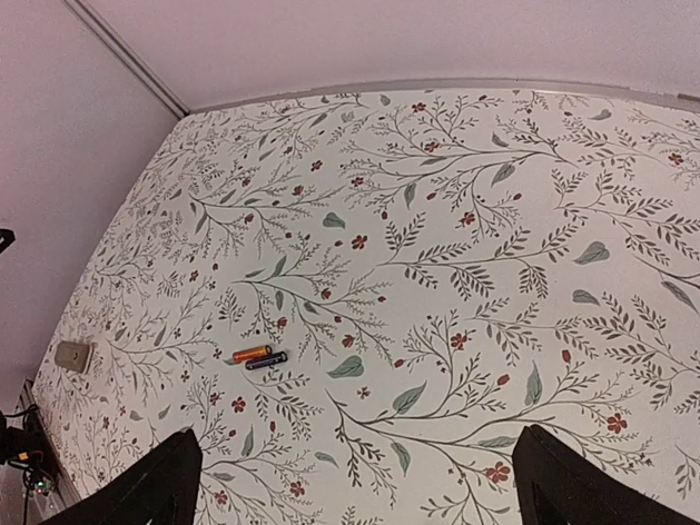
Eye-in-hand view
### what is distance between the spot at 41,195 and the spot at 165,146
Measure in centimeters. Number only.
29.6

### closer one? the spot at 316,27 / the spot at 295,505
spot at 295,505

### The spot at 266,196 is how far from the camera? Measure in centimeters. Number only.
47.6

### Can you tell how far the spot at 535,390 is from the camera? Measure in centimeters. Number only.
23.9

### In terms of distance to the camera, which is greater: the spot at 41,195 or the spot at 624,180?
spot at 41,195

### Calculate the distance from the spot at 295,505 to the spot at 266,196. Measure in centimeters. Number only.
35.9

